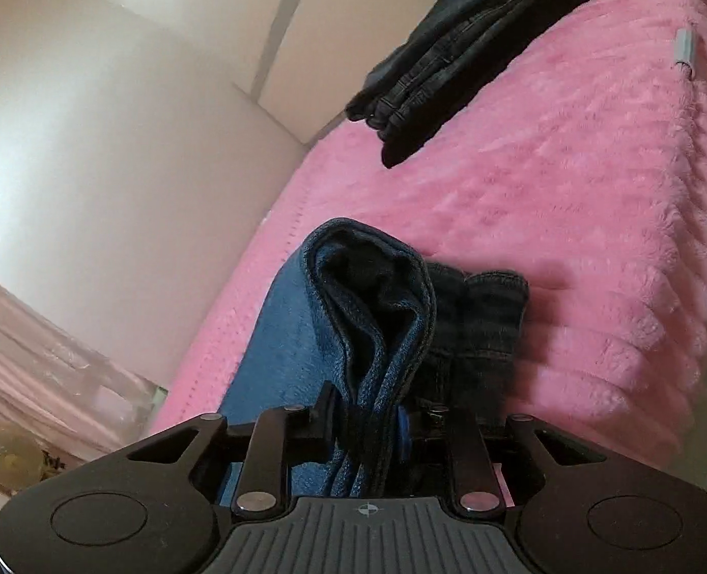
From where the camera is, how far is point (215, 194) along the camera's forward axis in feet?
4.541

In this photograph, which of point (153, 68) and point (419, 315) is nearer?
point (419, 315)

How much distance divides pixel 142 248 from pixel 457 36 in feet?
4.530

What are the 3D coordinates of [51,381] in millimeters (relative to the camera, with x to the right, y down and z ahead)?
(-1993, 590, 1839)

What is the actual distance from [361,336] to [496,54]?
303mm

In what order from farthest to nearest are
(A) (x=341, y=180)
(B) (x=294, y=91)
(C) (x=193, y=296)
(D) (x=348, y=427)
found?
(C) (x=193, y=296), (B) (x=294, y=91), (A) (x=341, y=180), (D) (x=348, y=427)

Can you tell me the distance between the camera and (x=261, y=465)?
0.068 metres

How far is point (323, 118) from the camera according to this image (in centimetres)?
119.2

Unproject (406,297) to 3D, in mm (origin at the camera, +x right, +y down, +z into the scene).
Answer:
(16, 3, 116)

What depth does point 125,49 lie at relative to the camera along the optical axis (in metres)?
1.121

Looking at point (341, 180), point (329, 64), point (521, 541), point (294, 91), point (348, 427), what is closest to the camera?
point (521, 541)

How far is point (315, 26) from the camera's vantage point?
774 mm

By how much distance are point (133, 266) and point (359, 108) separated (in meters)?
1.283

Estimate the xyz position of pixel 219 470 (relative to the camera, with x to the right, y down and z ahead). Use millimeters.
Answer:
(-30, 40, 74)

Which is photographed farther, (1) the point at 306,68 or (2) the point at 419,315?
(1) the point at 306,68

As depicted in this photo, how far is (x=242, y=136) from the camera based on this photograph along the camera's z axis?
1.382m

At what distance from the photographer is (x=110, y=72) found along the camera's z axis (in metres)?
1.122

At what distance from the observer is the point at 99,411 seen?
1984 mm

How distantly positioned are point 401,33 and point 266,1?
43.5cm

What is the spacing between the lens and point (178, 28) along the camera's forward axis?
113.3 cm

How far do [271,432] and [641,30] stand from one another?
0.273 meters

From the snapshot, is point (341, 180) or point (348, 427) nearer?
point (348, 427)
